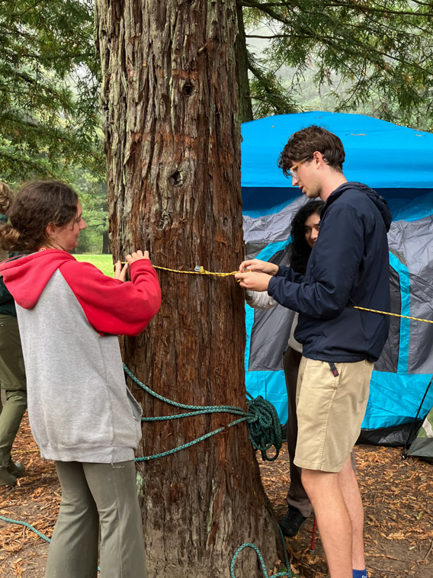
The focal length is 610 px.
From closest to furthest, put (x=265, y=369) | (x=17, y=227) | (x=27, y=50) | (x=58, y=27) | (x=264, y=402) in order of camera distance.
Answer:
(x=17, y=227), (x=264, y=402), (x=265, y=369), (x=58, y=27), (x=27, y=50)

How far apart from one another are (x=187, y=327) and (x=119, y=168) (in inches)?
26.8

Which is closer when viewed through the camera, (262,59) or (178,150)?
(178,150)

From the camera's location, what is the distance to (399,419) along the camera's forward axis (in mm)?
4728

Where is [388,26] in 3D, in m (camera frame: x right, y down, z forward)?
(1.89, -2.89, 6.72)

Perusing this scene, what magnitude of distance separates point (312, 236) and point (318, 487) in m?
1.30

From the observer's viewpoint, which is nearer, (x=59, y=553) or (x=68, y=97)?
(x=59, y=553)

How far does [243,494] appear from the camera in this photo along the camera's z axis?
251 cm

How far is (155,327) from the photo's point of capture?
2.37 m

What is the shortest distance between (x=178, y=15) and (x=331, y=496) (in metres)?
1.89

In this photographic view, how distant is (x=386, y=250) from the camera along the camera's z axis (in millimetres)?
2278

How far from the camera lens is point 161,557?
7.95 feet

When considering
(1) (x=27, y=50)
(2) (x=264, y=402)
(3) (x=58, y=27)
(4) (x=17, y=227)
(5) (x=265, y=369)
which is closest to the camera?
(4) (x=17, y=227)

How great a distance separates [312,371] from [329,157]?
0.83 meters

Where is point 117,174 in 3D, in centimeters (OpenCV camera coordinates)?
(-39, -45, 244)

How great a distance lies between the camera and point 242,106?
6.58 metres

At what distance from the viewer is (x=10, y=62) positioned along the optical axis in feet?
25.9

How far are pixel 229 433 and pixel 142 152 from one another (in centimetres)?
117

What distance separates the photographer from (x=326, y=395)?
220 centimetres

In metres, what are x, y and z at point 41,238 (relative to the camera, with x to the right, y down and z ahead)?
(-0.60, -0.17, 2.11)

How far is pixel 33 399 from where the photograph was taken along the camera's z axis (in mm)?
2063

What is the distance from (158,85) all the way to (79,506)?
1.58 m

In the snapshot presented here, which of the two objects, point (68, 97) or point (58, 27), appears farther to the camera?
point (68, 97)
